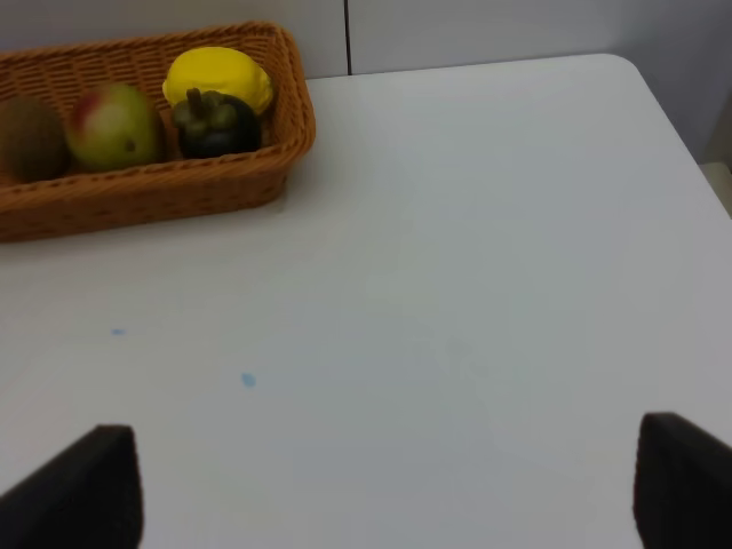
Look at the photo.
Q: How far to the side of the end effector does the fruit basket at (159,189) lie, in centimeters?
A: Left 15.0 cm.
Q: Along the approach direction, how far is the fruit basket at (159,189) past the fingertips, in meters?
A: About 0.382 m.
